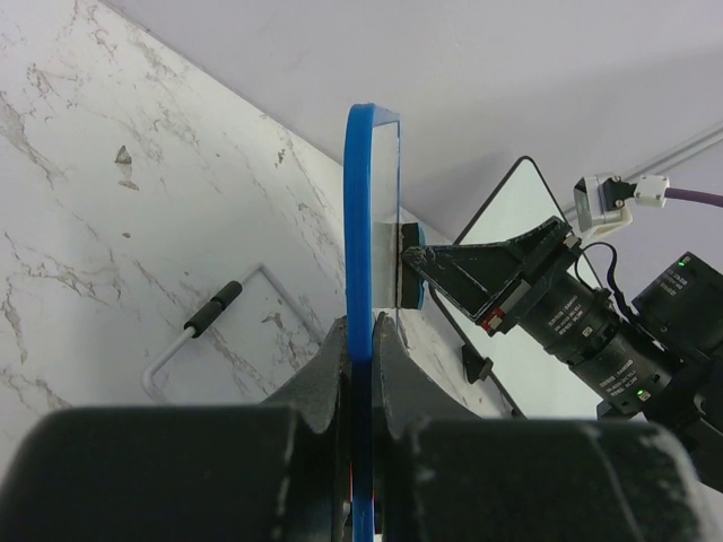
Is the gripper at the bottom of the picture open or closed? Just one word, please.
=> Closed
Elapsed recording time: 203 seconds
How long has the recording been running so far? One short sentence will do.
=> The recording has been running for 203 seconds.
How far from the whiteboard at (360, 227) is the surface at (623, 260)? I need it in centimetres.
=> 93.7
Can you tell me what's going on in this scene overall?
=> A dark gripper in the foreground holds a thin, upright item with a blue edge, while a second, black robot arm on the right presses a dark pad against its face. Below is a white marble-patterned surface with a bent grey tube that has a black sleeve on it. A white panel with a black edge stands in the background near a pale wall.
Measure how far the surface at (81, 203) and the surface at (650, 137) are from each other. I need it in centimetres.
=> 88.8
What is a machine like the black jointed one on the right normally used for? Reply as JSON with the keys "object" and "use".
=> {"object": "robot arm", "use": "gripping and moving things"}
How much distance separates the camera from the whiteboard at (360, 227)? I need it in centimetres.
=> 9.8
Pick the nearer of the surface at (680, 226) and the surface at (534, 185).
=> surface at (534, 185)
